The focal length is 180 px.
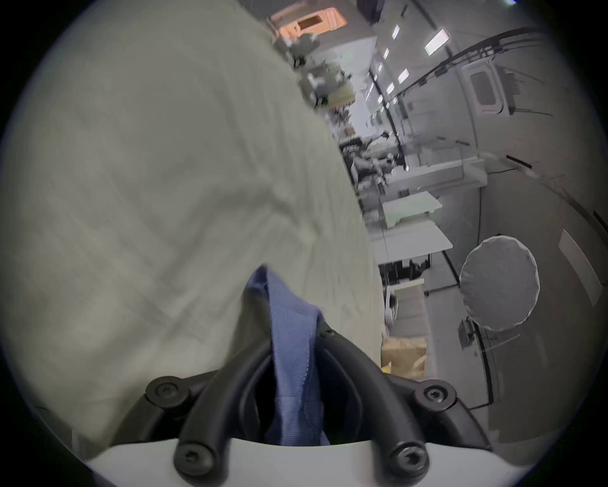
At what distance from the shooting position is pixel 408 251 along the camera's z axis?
288.3cm

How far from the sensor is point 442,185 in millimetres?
4901

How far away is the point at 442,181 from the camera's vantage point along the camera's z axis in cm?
483.0

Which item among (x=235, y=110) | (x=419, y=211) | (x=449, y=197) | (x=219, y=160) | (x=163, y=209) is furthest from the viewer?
(x=449, y=197)

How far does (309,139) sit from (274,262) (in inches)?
16.83

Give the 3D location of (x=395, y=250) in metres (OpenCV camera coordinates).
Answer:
(1.719, 0.117, 3.106)

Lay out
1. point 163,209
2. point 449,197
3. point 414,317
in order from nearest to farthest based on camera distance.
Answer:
point 163,209
point 414,317
point 449,197

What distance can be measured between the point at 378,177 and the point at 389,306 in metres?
3.578

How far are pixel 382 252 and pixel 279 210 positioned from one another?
11.075ft

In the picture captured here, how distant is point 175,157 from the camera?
112 mm

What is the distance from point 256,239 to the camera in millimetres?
188

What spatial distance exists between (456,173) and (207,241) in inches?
289.44

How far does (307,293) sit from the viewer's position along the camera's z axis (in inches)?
10.26

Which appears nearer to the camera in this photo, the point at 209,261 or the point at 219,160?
the point at 209,261

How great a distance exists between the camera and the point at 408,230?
11.592 ft

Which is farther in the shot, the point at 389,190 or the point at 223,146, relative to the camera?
the point at 389,190

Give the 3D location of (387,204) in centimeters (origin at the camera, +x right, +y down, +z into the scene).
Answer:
(225.3, -108.4, 442.8)

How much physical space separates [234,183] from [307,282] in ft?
0.574

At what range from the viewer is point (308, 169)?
394mm

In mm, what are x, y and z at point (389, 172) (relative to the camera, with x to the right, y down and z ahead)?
(2109, -1779, 3899)

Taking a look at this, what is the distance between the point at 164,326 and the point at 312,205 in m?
0.324

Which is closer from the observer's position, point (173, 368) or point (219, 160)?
point (173, 368)

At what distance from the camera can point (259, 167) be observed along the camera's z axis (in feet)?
0.726
